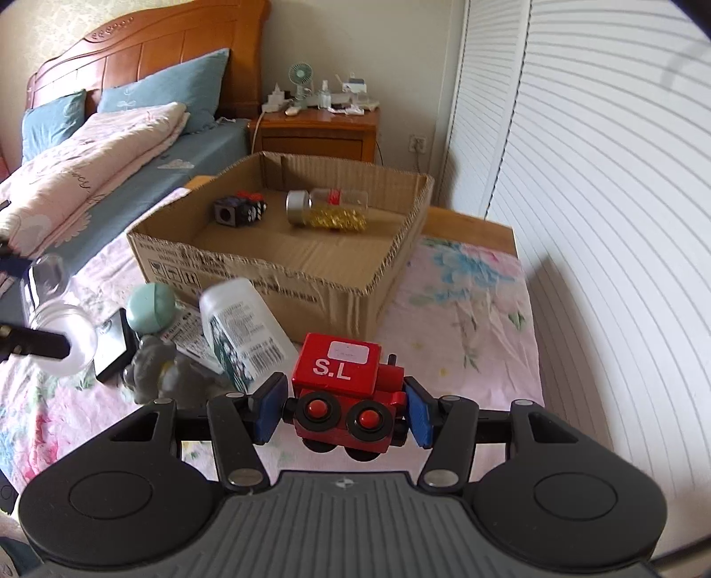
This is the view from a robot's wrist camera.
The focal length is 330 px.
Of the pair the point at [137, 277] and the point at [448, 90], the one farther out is the point at [448, 90].
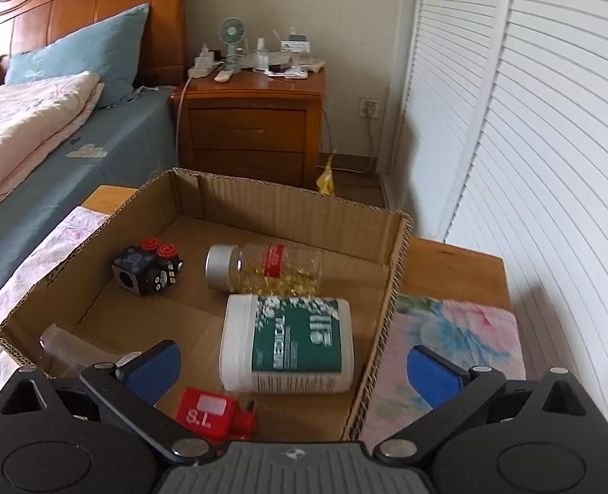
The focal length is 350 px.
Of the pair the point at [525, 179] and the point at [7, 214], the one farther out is the point at [7, 214].
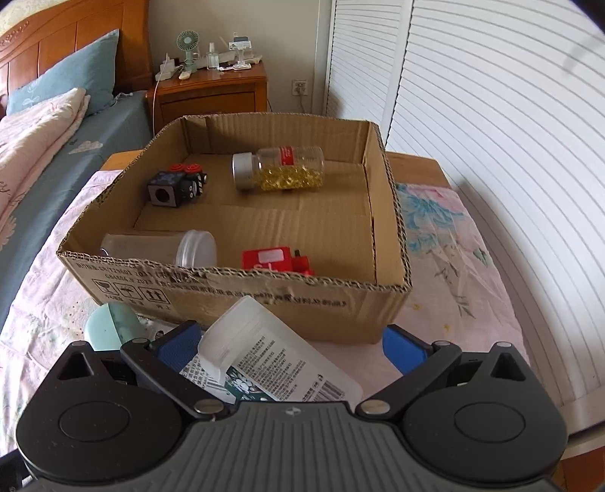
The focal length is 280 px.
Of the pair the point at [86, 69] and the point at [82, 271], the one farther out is the point at [86, 69].
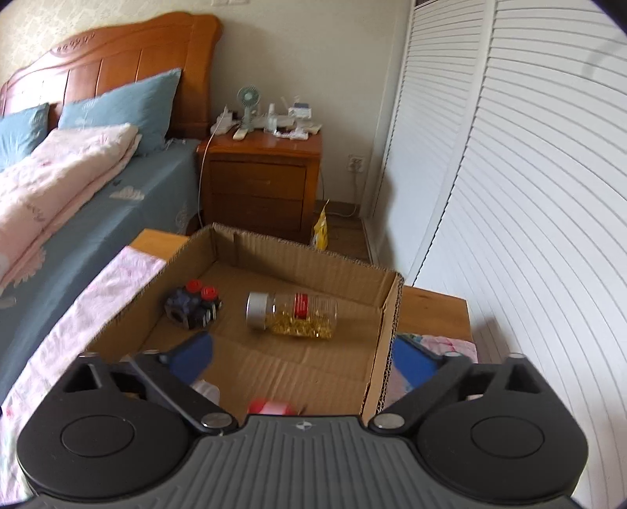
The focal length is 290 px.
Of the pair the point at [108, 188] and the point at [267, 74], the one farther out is the point at [267, 74].
